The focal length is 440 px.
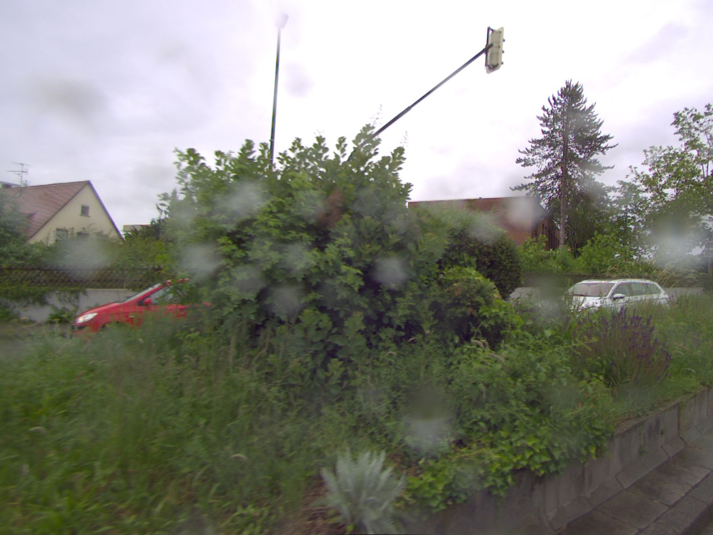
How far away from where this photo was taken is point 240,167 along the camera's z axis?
3617 millimetres

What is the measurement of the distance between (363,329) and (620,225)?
43.5 meters

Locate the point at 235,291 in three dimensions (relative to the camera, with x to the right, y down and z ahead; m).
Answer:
(-0.83, 0.16, 3.07)

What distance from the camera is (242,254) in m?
3.18

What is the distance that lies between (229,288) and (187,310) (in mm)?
952

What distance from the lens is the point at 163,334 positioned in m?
3.84

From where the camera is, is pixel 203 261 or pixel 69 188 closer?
pixel 203 261

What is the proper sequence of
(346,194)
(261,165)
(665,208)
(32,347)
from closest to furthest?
(346,194)
(261,165)
(32,347)
(665,208)

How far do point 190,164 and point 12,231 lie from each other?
17.3 metres

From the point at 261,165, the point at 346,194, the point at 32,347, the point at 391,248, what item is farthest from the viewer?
the point at 32,347

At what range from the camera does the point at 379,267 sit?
11.4ft

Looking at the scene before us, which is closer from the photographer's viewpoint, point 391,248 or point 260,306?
point 260,306

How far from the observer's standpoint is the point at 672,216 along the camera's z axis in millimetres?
36760

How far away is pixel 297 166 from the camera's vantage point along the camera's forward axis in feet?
13.5

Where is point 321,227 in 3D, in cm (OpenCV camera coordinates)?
(-27, -31, 353)

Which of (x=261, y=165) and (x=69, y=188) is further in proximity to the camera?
(x=69, y=188)

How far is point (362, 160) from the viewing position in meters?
4.12

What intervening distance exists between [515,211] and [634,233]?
12.1 metres

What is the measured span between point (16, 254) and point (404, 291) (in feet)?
57.9

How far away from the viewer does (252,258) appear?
313cm

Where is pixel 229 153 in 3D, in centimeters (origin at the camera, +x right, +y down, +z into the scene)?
(-108, -94, 381)

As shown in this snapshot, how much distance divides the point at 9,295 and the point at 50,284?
1217mm

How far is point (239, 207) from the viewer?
11.5ft
